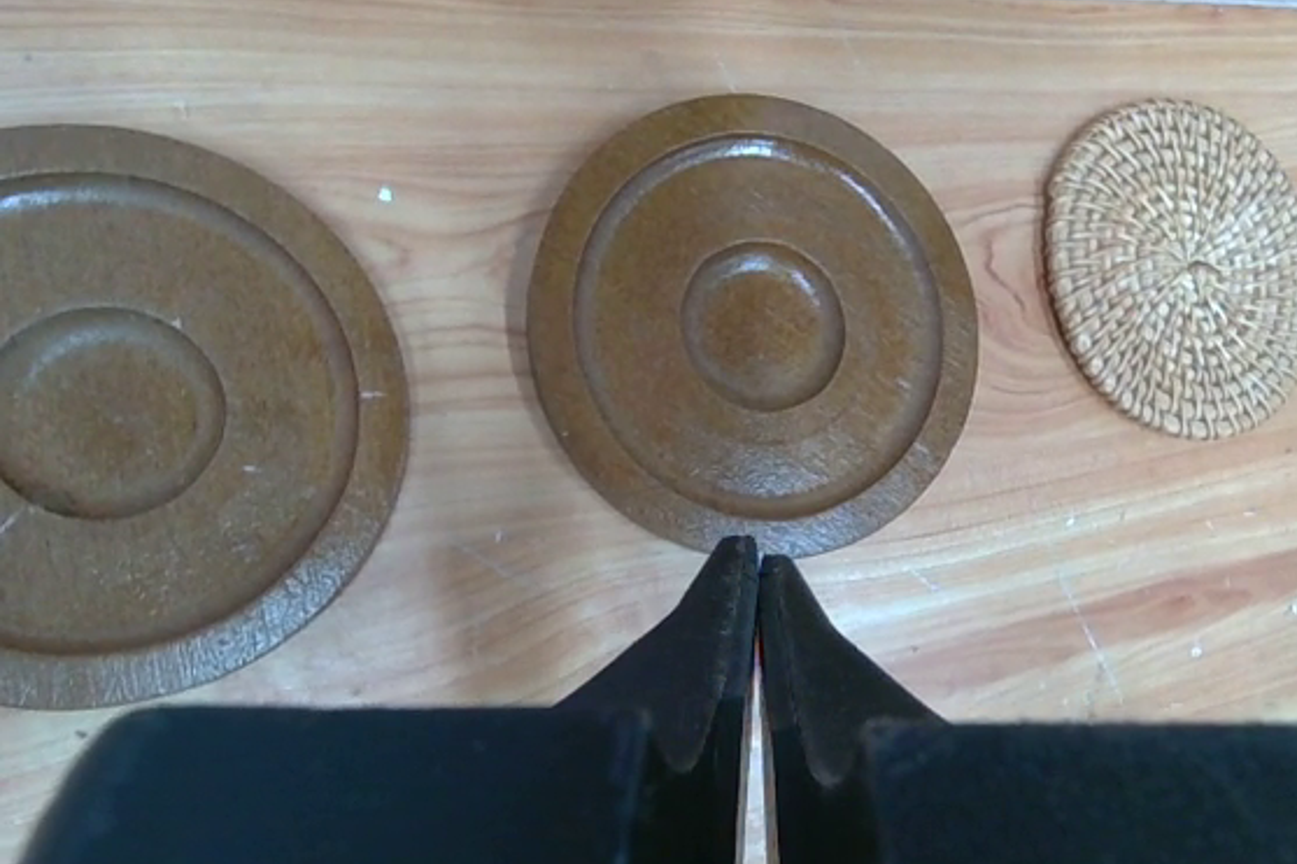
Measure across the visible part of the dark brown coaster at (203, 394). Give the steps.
Actual size ≈ 10.2 cm
Edges: (203, 152), (203, 681)
Size in pixels = 681 - 152 = 529 px
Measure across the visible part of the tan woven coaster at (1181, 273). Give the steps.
Actual size ≈ 9.7 cm
Edges: (1181, 103), (1181, 434)
Size in pixels = 434 - 103 = 331 px
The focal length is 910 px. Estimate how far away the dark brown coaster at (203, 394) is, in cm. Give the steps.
Depth = focal length * actual size / size in pixels = 910 * 10.2 / 529 = 17.5 cm
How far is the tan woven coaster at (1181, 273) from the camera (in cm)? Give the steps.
Depth = focal length * actual size / size in pixels = 910 * 9.7 / 331 = 26.7 cm
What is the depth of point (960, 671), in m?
0.234
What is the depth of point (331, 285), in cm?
18.2
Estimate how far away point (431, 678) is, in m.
0.194
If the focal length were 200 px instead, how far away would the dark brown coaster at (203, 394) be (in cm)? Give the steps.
Depth = focal length * actual size / size in pixels = 200 * 10.2 / 529 = 3.9 cm
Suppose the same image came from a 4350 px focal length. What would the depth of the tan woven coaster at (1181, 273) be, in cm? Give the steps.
Depth = focal length * actual size / size in pixels = 4350 * 9.7 / 331 = 127.5 cm
